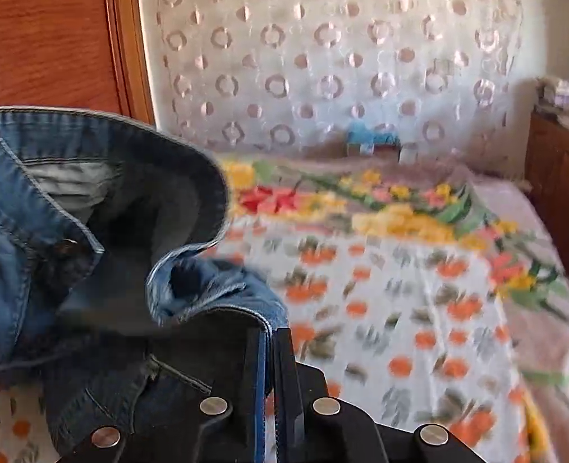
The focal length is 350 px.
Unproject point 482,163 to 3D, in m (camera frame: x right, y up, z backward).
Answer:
(1.169, 0.416, -1.804)

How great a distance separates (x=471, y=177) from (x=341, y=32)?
1.076 meters

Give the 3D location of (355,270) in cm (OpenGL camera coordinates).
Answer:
(7.5, -4.1, -36.3)

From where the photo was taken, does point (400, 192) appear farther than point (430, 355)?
Yes

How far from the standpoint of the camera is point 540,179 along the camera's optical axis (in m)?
1.538

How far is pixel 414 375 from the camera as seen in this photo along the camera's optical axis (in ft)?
0.800

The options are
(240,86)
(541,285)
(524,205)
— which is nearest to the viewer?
(541,285)

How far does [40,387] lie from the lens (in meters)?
0.234

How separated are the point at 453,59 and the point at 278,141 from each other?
45.68 inches

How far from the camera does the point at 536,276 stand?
28.38 inches

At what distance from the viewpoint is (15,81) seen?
70.4 cm

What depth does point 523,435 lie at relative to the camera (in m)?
0.179

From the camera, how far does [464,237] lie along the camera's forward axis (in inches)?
35.26

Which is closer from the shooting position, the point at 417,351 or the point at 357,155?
the point at 417,351

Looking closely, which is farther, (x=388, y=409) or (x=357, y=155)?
(x=357, y=155)

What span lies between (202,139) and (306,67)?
0.816 m

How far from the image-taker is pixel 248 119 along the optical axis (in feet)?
6.775

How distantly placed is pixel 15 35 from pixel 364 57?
1670 millimetres

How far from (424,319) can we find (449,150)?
1839 millimetres

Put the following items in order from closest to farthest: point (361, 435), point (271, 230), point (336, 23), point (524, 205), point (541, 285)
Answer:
point (361, 435), point (271, 230), point (541, 285), point (524, 205), point (336, 23)

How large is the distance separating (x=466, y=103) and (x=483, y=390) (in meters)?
1.906

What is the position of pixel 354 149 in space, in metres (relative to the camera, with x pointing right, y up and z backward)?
(0.385, 0.447, -1.849)

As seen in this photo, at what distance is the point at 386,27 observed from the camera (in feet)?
5.341
